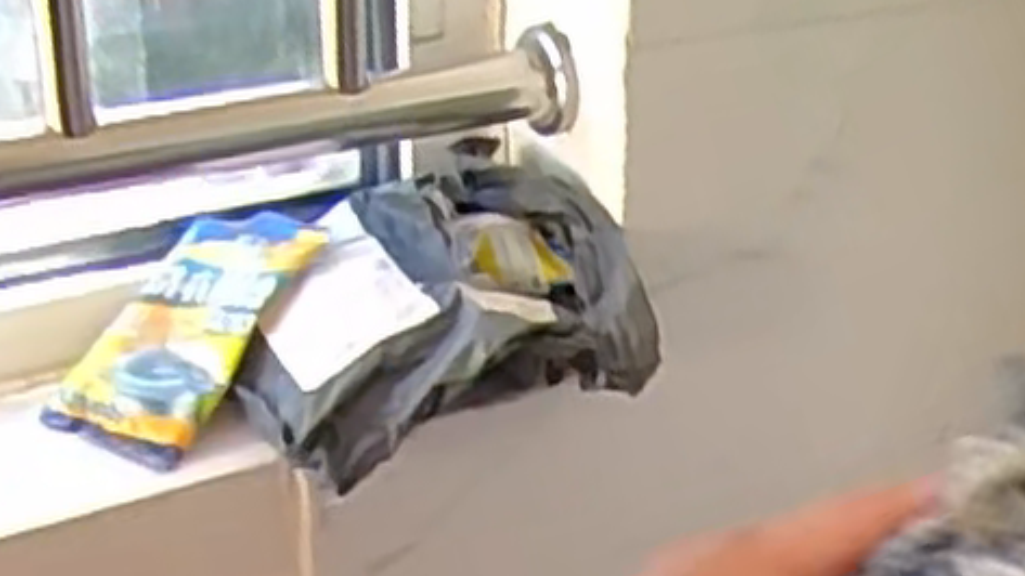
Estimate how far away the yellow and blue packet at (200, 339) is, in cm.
78.5
